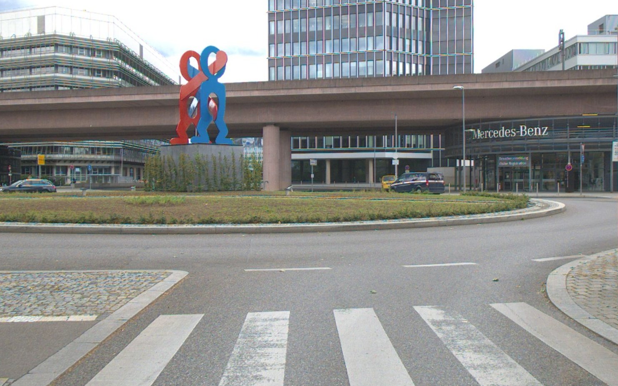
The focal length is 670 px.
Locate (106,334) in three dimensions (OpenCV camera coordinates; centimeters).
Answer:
(-195, 130, 653)

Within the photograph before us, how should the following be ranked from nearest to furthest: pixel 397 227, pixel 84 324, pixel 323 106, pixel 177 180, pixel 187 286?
pixel 84 324 → pixel 187 286 → pixel 397 227 → pixel 177 180 → pixel 323 106

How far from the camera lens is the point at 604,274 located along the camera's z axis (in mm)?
9989

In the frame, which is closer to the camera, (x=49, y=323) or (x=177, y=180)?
(x=49, y=323)

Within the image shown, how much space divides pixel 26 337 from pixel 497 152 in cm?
6908

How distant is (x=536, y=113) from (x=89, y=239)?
6341cm

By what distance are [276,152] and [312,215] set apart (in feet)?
195

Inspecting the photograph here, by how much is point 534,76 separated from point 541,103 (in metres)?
4.79

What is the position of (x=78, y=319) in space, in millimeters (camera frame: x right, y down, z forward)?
(-2462, 1286, 7236)

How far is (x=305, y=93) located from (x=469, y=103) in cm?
1807

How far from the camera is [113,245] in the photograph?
15630 millimetres

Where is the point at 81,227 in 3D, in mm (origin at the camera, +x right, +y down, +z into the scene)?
(-6043, 877, 18002)

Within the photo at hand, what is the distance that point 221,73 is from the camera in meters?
36.1

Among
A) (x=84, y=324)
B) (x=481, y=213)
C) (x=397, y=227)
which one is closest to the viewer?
(x=84, y=324)

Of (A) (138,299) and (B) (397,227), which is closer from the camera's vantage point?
(A) (138,299)

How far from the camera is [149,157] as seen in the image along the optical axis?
36103 mm

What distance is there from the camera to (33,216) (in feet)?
64.6

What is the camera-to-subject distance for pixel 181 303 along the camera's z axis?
8284 millimetres

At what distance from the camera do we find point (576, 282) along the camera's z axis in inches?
374

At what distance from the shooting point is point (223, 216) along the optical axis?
1991 centimetres

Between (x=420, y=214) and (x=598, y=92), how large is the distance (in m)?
55.8

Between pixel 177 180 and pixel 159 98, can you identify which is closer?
pixel 177 180

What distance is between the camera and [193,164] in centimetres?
3335
